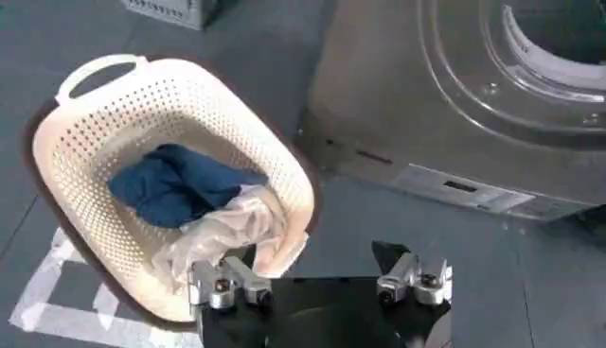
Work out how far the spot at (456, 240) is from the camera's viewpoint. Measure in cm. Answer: 70.0cm.
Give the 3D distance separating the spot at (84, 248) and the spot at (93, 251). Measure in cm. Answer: About 1.0cm, straight-line.
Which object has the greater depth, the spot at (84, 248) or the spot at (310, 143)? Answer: It's the spot at (310, 143).
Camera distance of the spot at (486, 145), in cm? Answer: Around 54.4cm.
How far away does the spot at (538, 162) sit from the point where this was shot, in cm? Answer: 55.2cm or so.
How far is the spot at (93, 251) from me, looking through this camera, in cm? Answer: 37.5cm or so.
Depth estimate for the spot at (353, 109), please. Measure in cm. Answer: Its depth is about 55.0cm.
